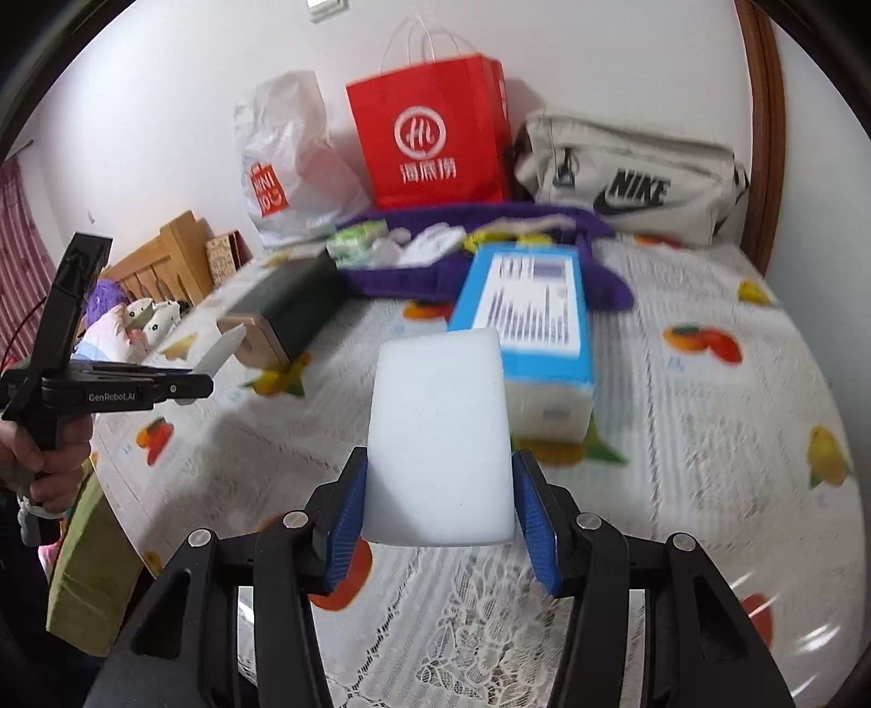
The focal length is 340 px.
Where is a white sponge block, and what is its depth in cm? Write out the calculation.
Pixel: (440, 443)
Opposite edges: (368, 442), (509, 435)
Size in pixels = √((509 - 368)² + (442 - 435)²) = 141 px
Actual size ≈ 5.0 cm
Depth = focal length × actual size / size in pixels = 340 × 5.0 / 141 = 12.1 cm
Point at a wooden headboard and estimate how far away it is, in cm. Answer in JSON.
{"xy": [167, 269], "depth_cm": 88.4}
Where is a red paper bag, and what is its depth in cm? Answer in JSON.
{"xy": [434, 131], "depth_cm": 41.0}
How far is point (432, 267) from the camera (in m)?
0.313
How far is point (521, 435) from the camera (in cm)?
20.1
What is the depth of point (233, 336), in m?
0.241
